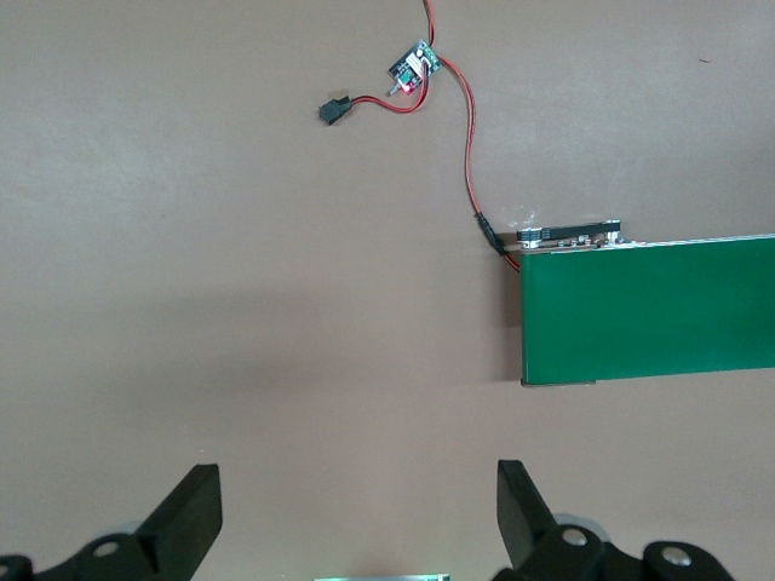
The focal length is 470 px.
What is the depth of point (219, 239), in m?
0.572
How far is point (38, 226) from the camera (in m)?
0.570
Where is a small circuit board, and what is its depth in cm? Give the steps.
Position in the image: (420, 61)
Opposite edges: (392, 86), (432, 51)
Size in the image = sqrt((432 - 392)^2 + (86 - 51)^2) = 53 px
Actual size ≈ 5.7 cm
Distance = focal length * actual size / size in the image = 470 * 5.7 / 53 = 50.5 cm
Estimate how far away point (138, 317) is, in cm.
59.3
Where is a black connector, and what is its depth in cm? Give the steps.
Position in the image: (329, 111)
Opposite edges: (320, 118), (351, 100)
Size in the image = sqrt((351 - 320)^2 + (118 - 100)^2) = 36 px
Actual size ≈ 4.0 cm
Distance = focal length * actual size / size in the image = 470 * 4.0 / 36 = 52.2 cm
